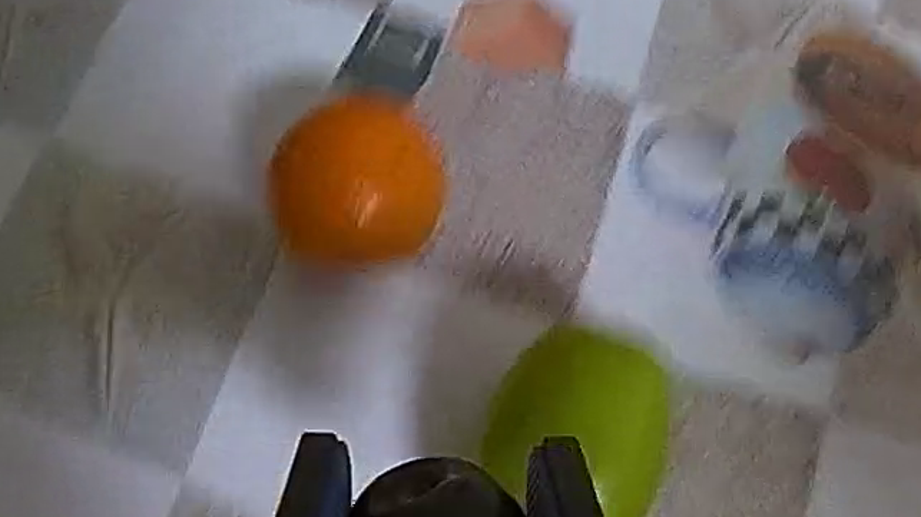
Side to side, the width of the orange at [360, 166] is about 4 cm.
The vector from the orange at [360, 166] to the green mango at [592, 385] has a length of 6 cm.
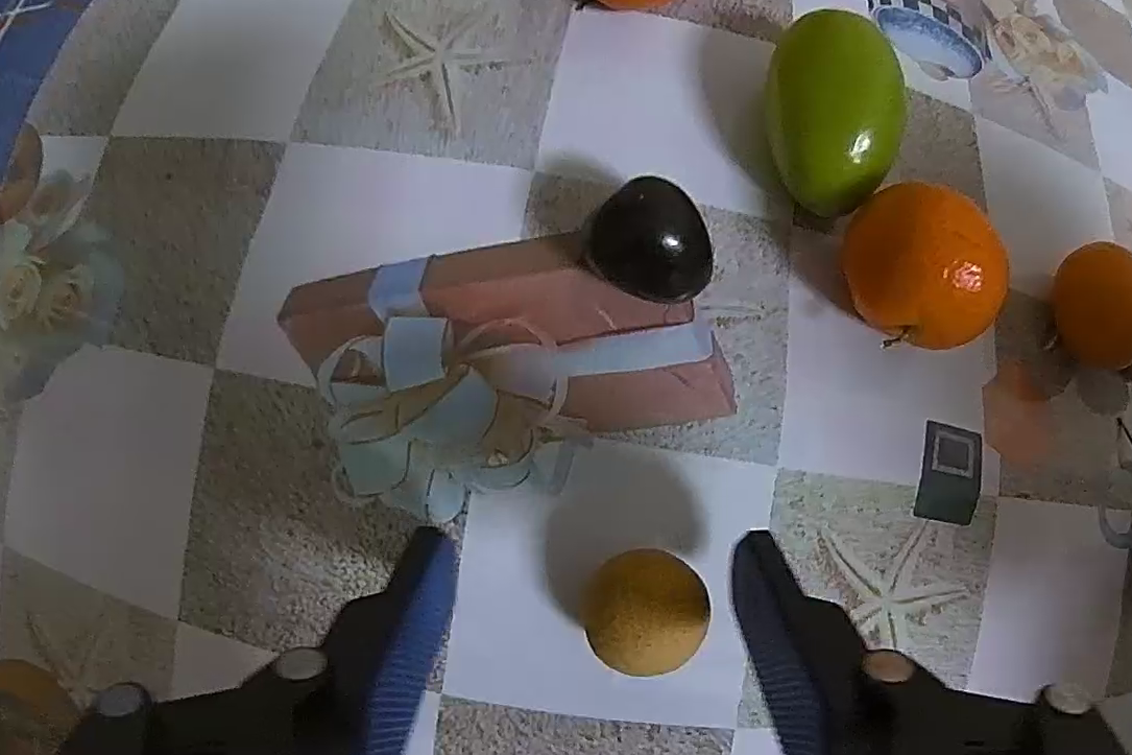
The vector from the small round tan fruit at [648, 600] to the green mango-shaped fruit at [834, 72] has a length of 12 cm.
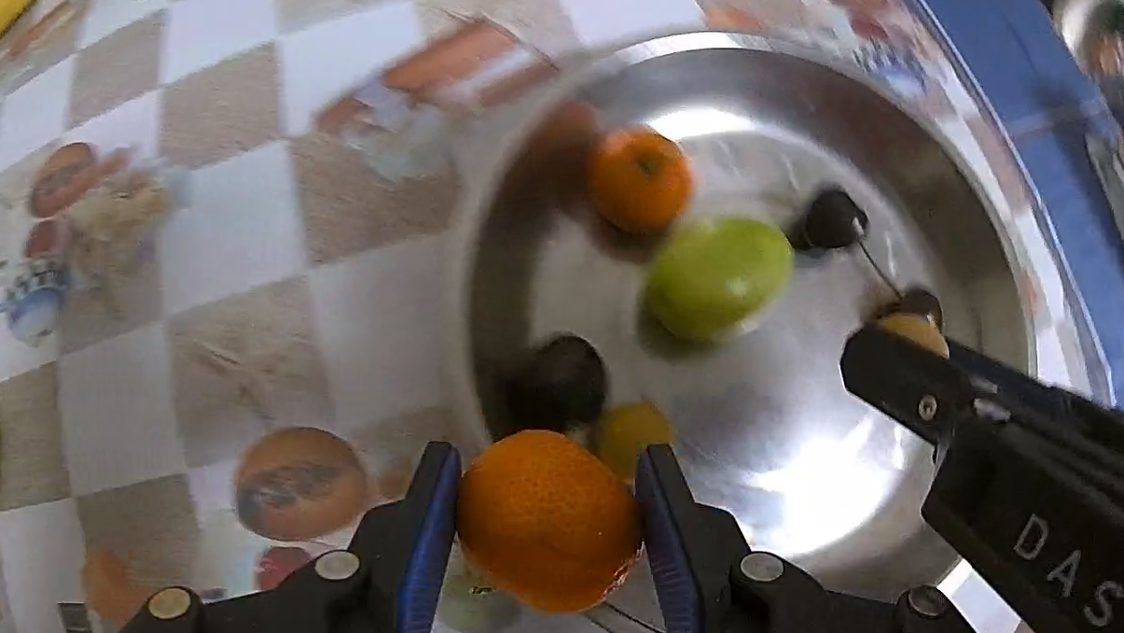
The vector from the round orange at [549, 523] to the small orange at [637, 169] has a length of 13 cm.
